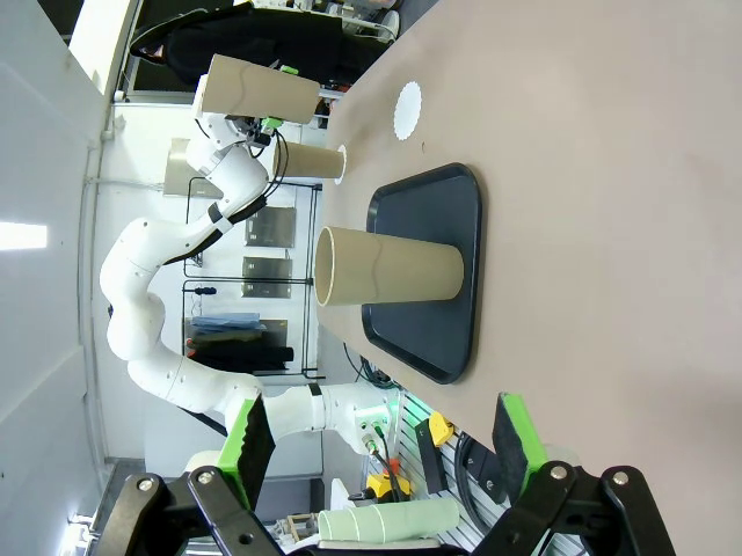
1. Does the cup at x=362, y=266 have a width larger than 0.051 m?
yes
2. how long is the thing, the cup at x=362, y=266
0.170 m
